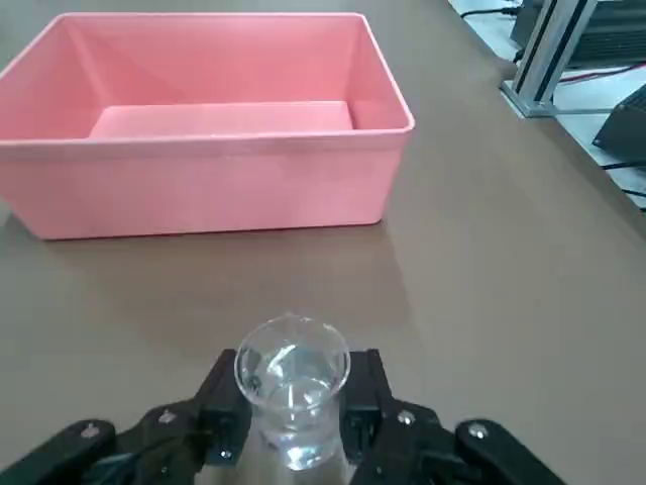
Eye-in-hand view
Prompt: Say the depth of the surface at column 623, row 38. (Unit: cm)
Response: approximately 58.5 cm

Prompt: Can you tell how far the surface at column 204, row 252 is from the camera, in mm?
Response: approximately 329 mm

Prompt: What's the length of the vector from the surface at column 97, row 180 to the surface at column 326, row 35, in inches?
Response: approximately 11.8 in

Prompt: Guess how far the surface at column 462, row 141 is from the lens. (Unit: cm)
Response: approximately 45.4 cm

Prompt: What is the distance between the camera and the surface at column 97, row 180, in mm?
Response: approximately 280 mm

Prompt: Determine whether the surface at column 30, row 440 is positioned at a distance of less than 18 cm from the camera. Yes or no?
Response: no

